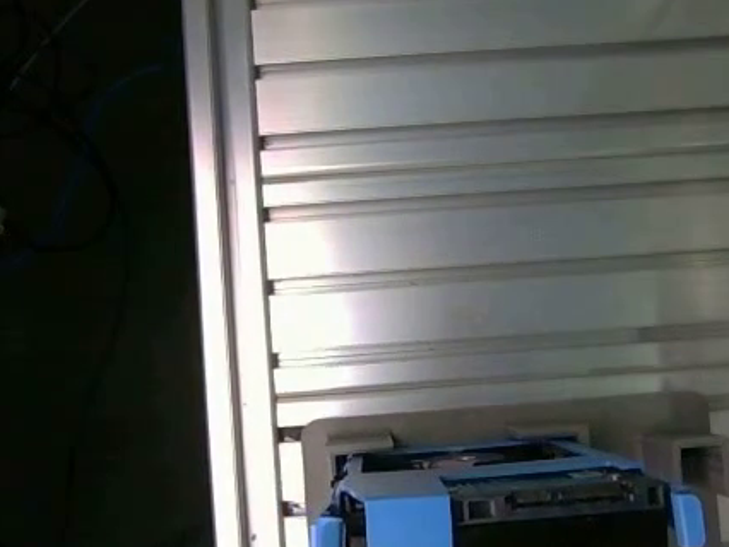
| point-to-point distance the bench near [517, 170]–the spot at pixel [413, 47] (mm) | 90 |
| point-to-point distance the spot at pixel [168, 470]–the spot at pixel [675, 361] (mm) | 1007 |
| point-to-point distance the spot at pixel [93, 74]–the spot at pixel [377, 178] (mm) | 1070 |
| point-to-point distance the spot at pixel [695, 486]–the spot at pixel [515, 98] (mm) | 229 |
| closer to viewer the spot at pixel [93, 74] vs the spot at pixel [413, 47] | spot at pixel [413, 47] |
